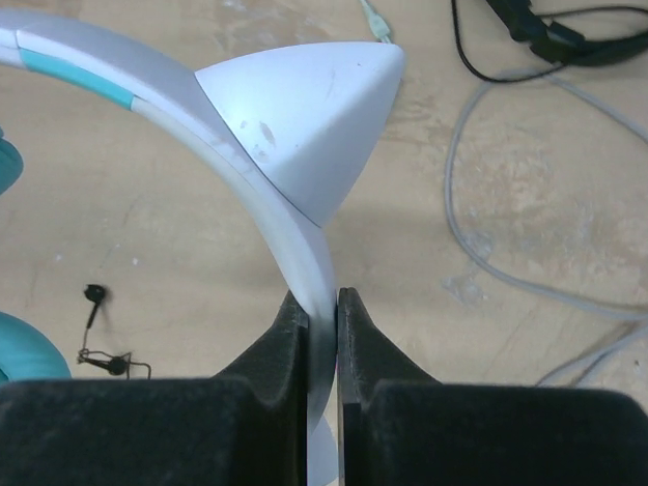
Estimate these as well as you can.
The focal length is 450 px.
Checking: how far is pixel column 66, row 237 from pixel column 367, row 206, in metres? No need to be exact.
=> 0.26
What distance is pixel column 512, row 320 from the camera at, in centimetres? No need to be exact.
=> 34
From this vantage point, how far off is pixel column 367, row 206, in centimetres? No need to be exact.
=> 36
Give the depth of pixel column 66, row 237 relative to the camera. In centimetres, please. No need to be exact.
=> 39
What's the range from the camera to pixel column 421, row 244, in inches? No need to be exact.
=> 14
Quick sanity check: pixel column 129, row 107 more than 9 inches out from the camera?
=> No
